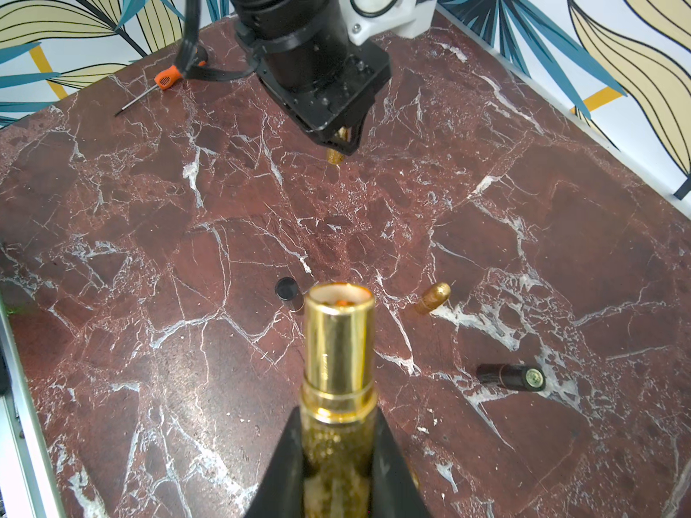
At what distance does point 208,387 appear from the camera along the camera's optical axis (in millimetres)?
295

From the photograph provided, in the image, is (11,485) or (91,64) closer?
(11,485)

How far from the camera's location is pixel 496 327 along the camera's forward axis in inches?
12.58

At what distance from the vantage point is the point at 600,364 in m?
0.311

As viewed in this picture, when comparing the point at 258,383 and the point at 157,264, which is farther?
the point at 157,264

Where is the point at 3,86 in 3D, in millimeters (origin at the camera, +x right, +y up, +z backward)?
(-519, 245, -415)

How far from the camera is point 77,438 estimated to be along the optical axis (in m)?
0.278

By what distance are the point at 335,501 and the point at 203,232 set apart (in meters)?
0.337

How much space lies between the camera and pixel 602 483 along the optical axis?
10.96 inches

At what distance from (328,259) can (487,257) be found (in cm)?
18.5

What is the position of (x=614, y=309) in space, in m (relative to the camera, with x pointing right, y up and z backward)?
(0.290, -0.051, -0.328)

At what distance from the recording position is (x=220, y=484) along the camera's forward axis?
26.9cm

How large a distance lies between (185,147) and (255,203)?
0.434 feet

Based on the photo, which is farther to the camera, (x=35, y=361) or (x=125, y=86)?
(x=125, y=86)

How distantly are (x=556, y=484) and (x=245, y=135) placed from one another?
19.54 inches

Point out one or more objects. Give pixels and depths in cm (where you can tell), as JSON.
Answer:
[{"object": "glittery gold lipstick", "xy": [339, 342]}, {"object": "red veined marble table", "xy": [151, 359], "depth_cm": 30.2}]

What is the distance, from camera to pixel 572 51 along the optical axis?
1.299ft

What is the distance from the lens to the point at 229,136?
393mm
